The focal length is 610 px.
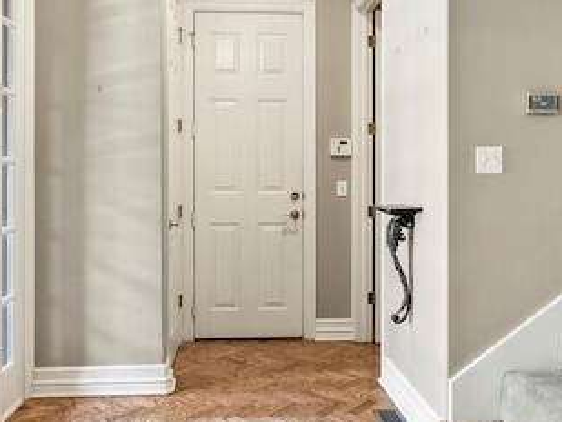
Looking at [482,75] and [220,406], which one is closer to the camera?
[482,75]

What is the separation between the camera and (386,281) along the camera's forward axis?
11.0ft

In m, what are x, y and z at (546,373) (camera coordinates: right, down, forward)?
(1.03, 0.63, 2.39)

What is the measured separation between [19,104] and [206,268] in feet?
5.77

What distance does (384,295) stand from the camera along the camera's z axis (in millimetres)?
3353

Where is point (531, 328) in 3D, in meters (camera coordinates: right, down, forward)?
(0.98, 0.46, 2.41)

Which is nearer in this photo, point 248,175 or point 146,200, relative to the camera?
point 146,200

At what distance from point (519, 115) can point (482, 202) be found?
37 cm

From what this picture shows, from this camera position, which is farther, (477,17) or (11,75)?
(11,75)

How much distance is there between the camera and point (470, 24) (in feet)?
7.83

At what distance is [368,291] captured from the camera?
4277 mm

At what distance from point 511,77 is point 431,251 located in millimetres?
764

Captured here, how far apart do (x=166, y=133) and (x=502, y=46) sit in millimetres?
1717

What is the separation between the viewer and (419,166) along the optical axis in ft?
9.10

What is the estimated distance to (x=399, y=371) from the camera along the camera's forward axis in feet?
10.1

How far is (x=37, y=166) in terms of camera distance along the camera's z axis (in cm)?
312

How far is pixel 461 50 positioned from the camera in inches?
93.8

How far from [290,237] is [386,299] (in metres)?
1.10

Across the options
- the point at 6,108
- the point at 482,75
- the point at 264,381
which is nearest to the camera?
the point at 482,75

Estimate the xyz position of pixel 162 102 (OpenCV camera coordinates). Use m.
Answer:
(-0.62, -0.57, 3.21)

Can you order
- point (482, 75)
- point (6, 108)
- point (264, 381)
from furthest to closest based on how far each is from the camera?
point (264, 381)
point (6, 108)
point (482, 75)

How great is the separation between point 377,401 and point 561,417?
4.05 feet

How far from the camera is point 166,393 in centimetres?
319
